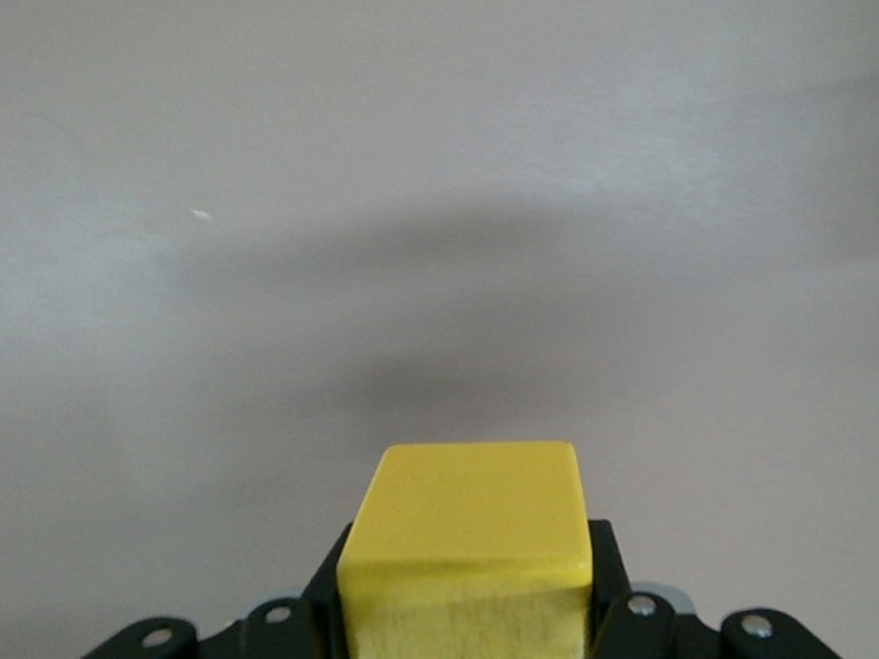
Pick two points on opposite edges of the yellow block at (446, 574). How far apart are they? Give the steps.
Actual span: about 5.0 cm
Edges: (338, 574), (590, 574)
Span in the image = 590 - 338 = 252 px
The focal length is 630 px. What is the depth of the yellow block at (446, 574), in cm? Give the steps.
Depth = focal length * actual span / span in the image = 630 * 5.0 / 252 = 12.5 cm
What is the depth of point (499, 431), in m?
0.393
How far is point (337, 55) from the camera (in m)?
0.354
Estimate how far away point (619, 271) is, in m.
0.371
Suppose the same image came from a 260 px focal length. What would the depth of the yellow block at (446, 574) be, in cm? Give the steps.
Depth = focal length * actual span / span in the image = 260 * 5.0 / 252 = 5.2 cm
